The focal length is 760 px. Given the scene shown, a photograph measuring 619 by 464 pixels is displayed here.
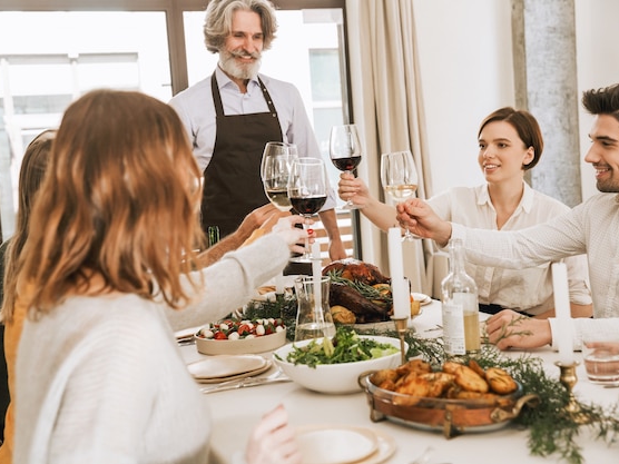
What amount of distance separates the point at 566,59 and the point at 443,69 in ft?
2.37

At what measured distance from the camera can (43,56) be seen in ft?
13.0

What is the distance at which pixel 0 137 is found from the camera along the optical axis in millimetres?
3848

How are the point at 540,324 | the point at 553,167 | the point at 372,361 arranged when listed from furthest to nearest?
the point at 553,167 → the point at 540,324 → the point at 372,361

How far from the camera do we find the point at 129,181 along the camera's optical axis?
38.0 inches

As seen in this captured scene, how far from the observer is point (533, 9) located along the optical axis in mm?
4434

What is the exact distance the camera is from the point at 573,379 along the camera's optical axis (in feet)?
3.69

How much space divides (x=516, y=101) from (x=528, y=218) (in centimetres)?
204

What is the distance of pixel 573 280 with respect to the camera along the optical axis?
2715 millimetres

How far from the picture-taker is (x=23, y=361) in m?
1.01

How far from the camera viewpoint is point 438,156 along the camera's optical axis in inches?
178

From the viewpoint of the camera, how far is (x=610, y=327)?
1646 mm

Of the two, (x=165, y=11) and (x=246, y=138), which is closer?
(x=246, y=138)

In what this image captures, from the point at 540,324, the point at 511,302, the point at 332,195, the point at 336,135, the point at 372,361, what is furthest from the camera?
the point at 332,195

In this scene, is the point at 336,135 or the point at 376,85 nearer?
the point at 336,135

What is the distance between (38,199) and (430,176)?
11.5 feet

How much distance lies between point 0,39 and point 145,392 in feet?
11.2

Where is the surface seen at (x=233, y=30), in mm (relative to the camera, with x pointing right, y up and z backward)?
(-322, 851, -3205)

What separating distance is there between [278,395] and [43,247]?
0.65 m

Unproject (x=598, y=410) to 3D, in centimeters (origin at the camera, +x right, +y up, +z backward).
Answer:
(42, -26, -112)

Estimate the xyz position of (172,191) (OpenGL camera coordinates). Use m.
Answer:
(-0.18, 0.05, -1.00)

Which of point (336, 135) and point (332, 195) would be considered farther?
point (332, 195)

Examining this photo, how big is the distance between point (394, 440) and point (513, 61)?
388cm
